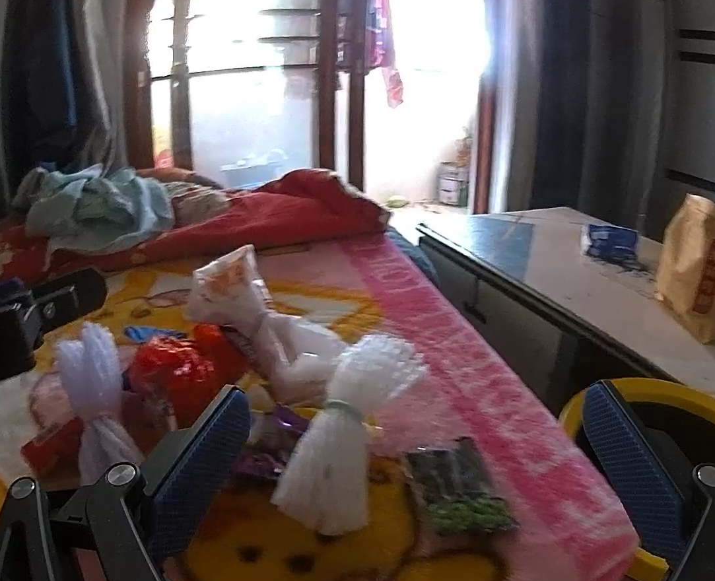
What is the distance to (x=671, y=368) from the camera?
19.83 inches

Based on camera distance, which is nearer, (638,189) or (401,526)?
(401,526)

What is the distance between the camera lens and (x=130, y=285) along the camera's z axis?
1.670 feet

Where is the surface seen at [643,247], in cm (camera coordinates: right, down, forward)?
(86.0, -12.7, 100.9)

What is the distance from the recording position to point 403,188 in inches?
118.45

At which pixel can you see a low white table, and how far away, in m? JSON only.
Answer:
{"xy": [609, 309], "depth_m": 0.689}

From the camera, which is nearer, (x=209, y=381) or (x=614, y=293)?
(x=209, y=381)

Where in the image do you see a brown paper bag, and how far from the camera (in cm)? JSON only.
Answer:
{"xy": [698, 263], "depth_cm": 54.1}

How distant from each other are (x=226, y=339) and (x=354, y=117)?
1.614m

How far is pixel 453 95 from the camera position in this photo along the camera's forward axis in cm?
254.4

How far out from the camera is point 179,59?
1.378m

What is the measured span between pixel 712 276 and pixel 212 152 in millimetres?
1761

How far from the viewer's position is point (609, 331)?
62.0 centimetres

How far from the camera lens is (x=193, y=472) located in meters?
0.082

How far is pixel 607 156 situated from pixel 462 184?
1.251 meters

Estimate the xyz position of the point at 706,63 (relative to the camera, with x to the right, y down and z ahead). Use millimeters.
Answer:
(1855, -1254, 1329)

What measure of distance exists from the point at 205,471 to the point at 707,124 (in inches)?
100.68

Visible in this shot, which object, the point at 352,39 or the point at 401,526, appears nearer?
the point at 401,526

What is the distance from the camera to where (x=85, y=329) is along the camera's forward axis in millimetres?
246

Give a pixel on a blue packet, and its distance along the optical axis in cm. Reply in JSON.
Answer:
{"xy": [609, 239], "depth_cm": 92.8}

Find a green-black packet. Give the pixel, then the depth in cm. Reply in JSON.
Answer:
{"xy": [460, 486], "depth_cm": 21.0}
